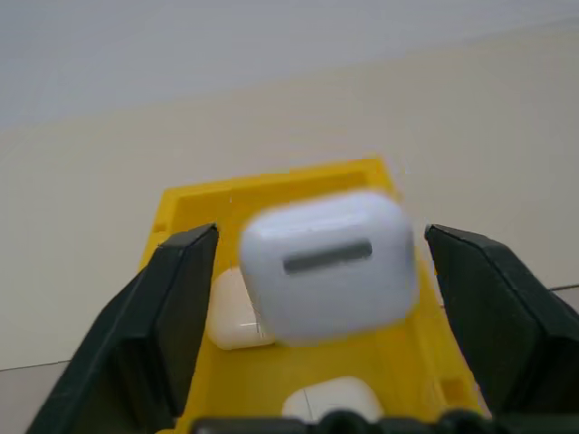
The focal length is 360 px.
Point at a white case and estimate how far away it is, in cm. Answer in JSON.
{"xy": [328, 270], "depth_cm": 8.9}
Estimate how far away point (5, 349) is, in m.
0.227
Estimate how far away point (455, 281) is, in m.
0.084
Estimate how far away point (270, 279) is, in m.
0.089
